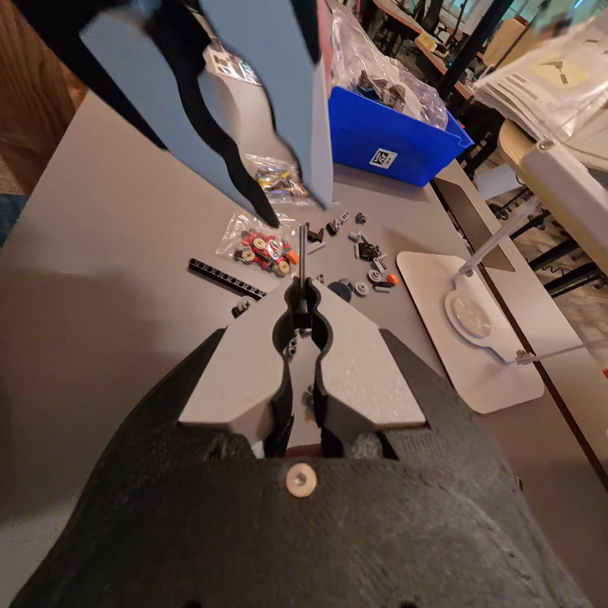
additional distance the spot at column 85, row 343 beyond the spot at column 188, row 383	0.108 meters.
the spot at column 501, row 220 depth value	2.729 meters.
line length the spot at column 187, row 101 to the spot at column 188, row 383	0.110 meters.
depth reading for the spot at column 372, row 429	0.063 meters.
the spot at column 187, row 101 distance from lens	0.103 meters.
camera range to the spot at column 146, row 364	0.188 meters.
